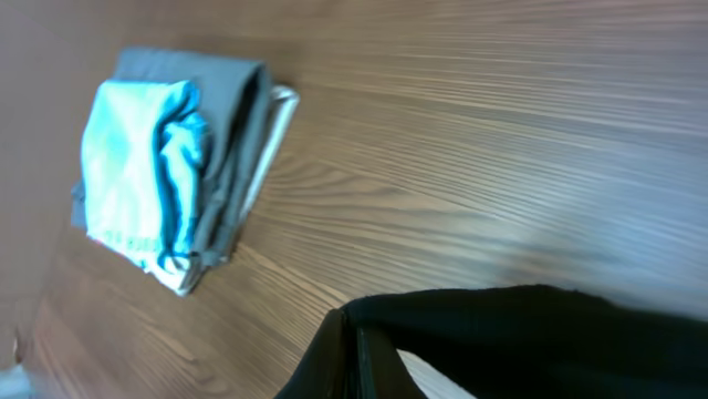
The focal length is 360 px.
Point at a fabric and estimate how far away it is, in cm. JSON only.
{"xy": [141, 150], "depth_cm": 39.2}
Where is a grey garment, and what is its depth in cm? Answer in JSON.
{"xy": [235, 82], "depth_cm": 38.2}
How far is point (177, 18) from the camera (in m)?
0.61
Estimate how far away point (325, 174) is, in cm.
39.8
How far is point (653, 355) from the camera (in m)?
0.23
